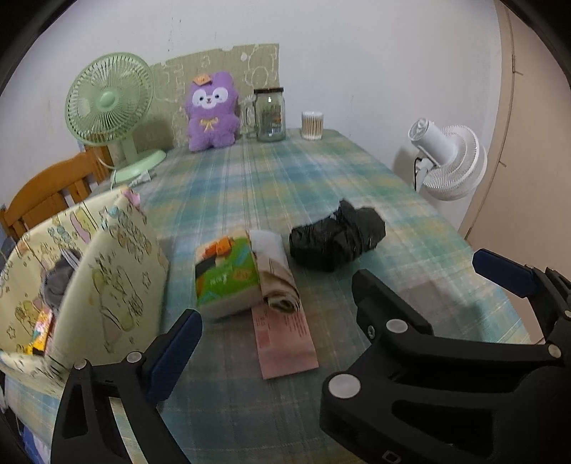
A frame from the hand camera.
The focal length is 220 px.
1. camera to point (301, 384) longer than camera to the table seen at (321, 171)? Write 1 for yes and 0 for no.
0
2. Looking at this photo, would you say point (147, 237) is nearer to the camera than point (378, 192)? Write 1 for yes and 0 for no.
1
3. So how far away from us is point (136, 110) in this picture? Answer in a sentence.
I'd say 0.31m.
4. How far back from the lens is point (314, 323)? Answer in a sentence.
It's 0.16m away.
5. Work out how far point (301, 384) is from the table seen at (321, 171). Tell me briefly.
~0.32m
6. camera to point (337, 359) distance pls
Tell me briefly.
Roughly 0.14m.
7. Estimate depth: point (201, 147). Tell me briefly.
Around 0.47m.
